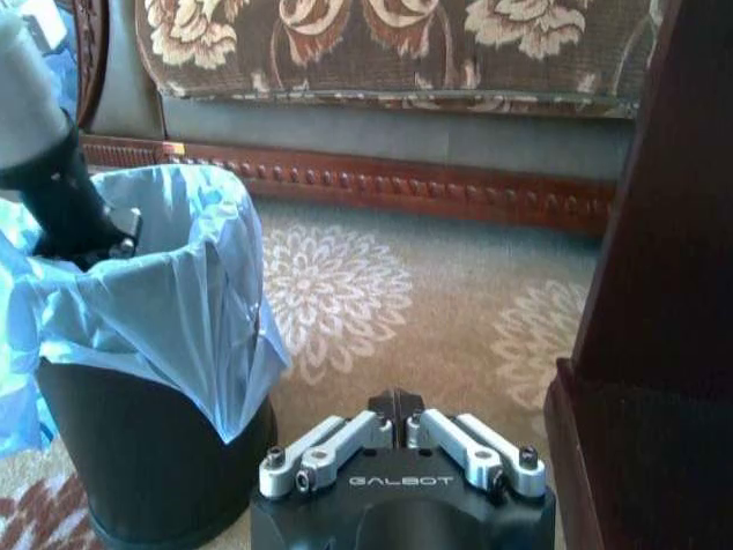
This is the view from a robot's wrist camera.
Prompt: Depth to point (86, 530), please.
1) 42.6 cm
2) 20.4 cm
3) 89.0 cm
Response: 1)

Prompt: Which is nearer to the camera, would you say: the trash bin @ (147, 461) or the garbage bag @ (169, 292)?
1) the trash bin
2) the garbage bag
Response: 2)

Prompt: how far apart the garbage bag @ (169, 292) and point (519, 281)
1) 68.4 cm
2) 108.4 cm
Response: 1)

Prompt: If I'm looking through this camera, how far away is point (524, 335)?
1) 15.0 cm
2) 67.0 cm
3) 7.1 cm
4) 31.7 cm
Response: 2)

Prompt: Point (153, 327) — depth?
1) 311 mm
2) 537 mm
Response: 1)

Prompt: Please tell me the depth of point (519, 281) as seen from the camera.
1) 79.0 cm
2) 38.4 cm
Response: 1)

